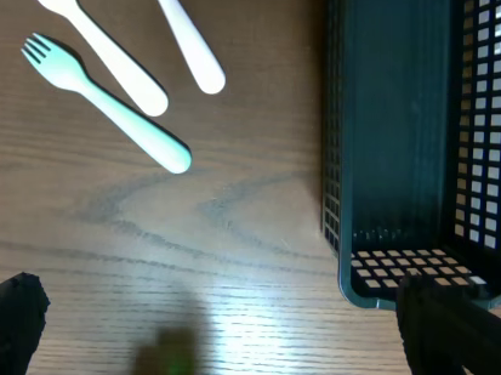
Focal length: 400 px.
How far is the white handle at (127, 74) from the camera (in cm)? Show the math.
Real span: about 10.4 cm
Edge pixels: (69, 16), (164, 111)
Span in pixels = sqrt((164 - 69)^2 + (111 - 16)^2) = 134 px
Depth = focal length * real span / span in pixels = 400 * 10.4 / 134 = 31.0 cm
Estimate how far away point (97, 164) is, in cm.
31.6
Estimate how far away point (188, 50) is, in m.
0.308
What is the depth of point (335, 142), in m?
0.276
